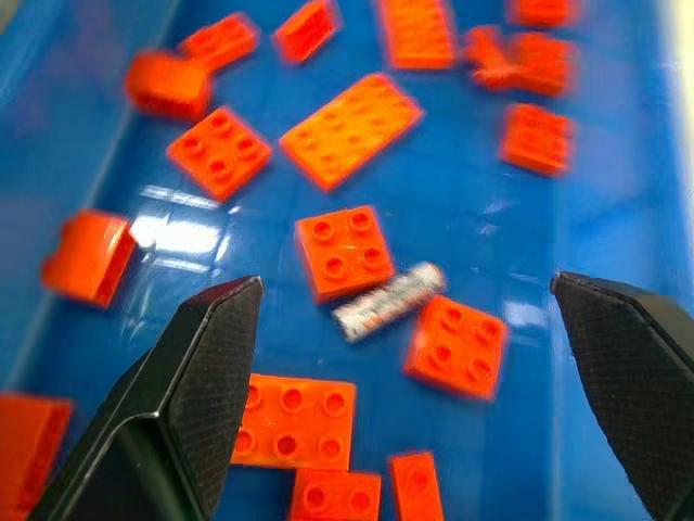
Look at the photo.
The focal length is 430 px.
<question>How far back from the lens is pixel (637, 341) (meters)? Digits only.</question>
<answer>0.07</answer>
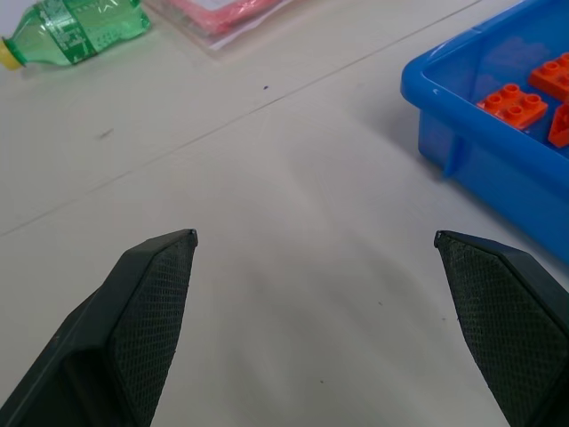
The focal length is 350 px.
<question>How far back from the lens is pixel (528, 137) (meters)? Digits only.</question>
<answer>0.14</answer>
